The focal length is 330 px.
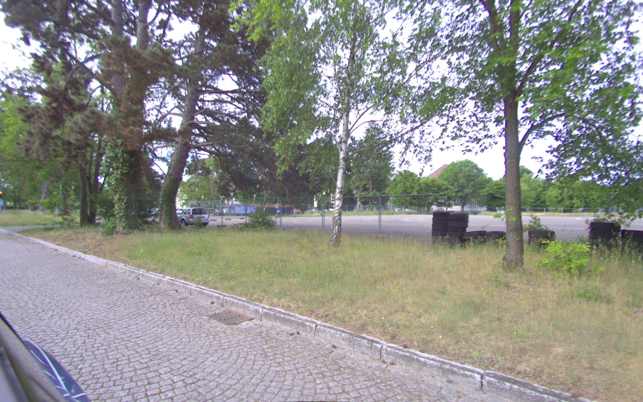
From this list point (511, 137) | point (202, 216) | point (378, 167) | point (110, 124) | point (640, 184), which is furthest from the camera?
point (202, 216)

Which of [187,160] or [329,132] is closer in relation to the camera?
[329,132]

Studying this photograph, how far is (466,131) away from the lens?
635 centimetres

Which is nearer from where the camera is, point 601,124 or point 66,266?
point 601,124

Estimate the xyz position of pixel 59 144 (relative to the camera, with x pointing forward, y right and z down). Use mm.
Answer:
(16232, -12480, -2632)

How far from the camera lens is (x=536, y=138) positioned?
20.9 feet

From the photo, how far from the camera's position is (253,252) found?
8846 millimetres

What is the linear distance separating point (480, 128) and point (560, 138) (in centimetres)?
196

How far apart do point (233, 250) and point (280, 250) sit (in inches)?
58.4

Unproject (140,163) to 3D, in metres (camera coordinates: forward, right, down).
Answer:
(14.92, -7.84, -1.59)

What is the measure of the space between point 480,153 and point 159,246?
8.65 metres

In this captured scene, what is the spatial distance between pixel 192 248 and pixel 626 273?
374 inches

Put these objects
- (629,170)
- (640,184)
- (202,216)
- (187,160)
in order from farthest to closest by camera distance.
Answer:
(202,216) → (187,160) → (629,170) → (640,184)

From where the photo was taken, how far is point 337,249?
31.0 ft

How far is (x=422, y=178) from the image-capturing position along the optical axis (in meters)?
9.60

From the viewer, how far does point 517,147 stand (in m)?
6.18

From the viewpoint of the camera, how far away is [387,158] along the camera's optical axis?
10412 millimetres

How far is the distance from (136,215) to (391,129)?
11.3m

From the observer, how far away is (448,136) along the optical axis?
6.60 metres

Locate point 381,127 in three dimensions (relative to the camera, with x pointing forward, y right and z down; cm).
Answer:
(1129, 220, -239)

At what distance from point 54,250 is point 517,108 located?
15.7 meters

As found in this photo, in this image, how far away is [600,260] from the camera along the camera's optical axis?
5779 millimetres

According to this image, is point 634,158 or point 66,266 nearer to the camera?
point 634,158
